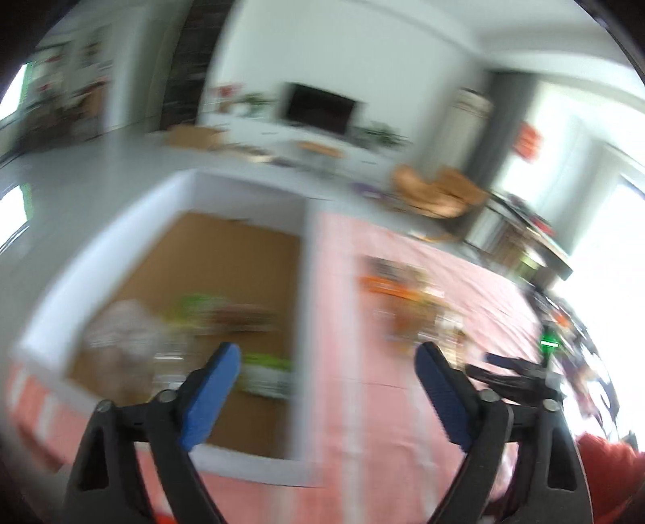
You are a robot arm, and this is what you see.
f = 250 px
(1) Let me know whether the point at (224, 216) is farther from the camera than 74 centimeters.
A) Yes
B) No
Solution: B
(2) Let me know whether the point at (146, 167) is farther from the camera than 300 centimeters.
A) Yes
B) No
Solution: B
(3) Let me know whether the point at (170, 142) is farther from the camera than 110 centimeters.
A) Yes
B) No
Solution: A
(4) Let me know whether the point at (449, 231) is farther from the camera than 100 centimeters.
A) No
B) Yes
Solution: B
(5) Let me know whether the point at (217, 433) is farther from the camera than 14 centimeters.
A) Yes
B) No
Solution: A
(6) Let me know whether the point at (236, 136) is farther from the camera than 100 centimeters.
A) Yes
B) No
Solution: A
